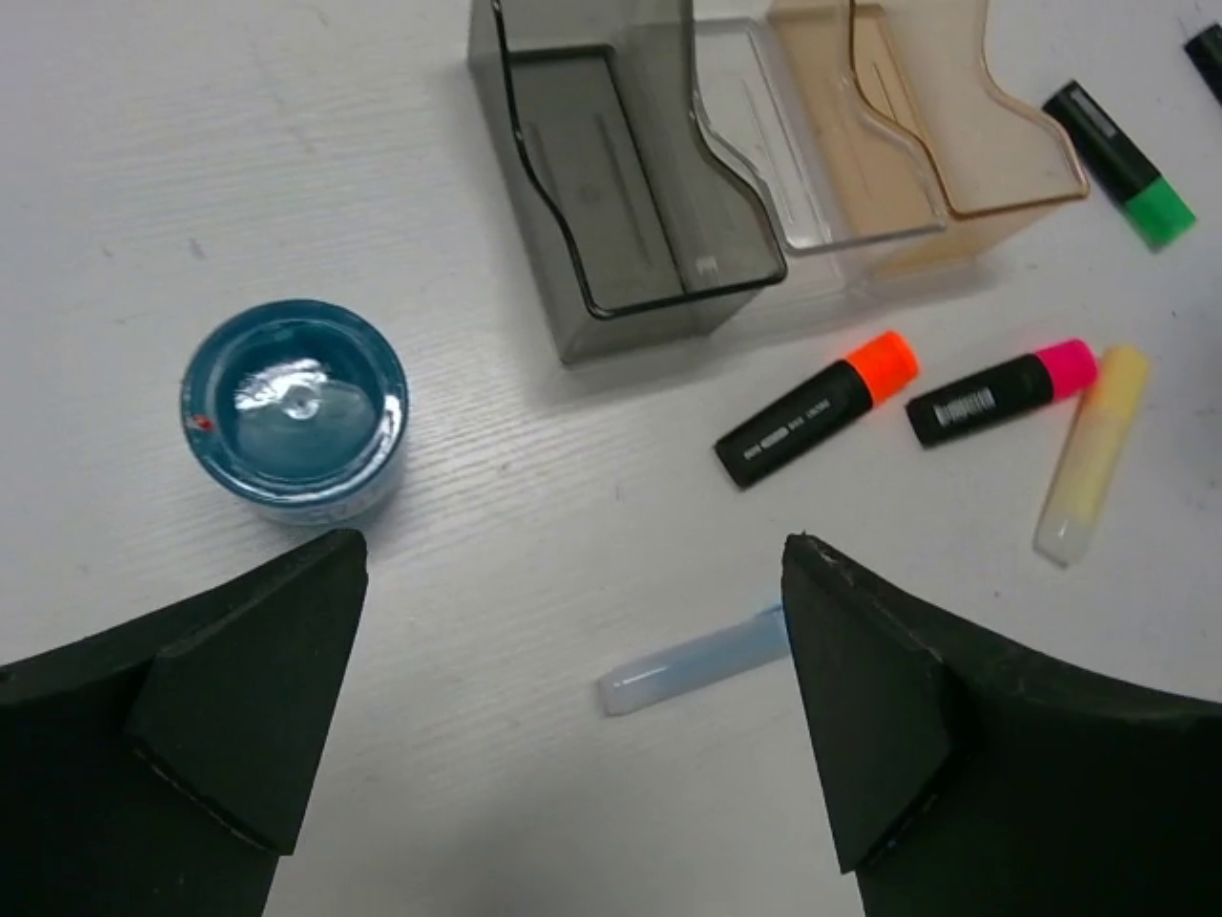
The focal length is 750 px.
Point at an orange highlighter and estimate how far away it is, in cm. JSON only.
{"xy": [818, 407], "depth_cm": 32.7}
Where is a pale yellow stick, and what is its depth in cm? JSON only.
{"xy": [1091, 455], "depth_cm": 36.2}
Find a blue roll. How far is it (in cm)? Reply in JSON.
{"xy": [293, 407], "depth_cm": 22.2}
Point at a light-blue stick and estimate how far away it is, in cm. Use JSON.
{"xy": [692, 661], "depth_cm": 30.3}
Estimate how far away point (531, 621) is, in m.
0.29
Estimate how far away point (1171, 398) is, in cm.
40.0
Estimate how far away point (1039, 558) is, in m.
0.36
